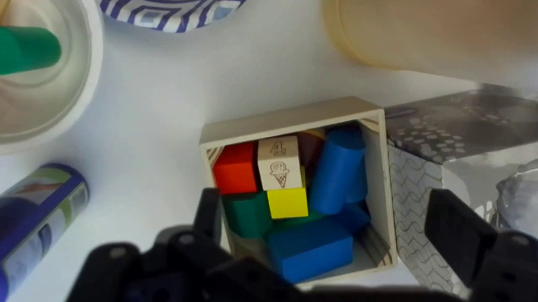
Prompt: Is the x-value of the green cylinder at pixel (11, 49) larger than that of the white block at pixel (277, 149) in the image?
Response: No

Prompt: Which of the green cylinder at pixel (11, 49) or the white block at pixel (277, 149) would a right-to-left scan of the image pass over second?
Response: The green cylinder

